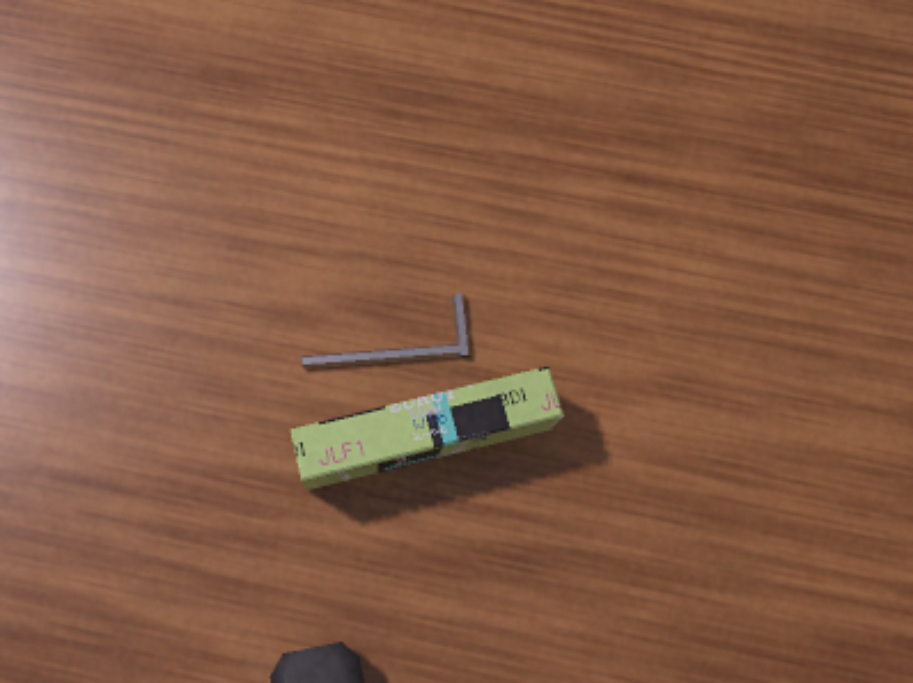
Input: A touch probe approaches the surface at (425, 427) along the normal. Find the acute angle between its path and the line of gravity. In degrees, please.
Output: 0
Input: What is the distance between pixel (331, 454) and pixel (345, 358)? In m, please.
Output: 0.046
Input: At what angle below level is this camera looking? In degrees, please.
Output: 76
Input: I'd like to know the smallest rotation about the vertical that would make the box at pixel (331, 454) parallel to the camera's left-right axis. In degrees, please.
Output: 15
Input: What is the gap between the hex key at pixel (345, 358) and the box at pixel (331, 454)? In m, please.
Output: 0.015
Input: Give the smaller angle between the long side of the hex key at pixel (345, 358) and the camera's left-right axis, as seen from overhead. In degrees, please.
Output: 6
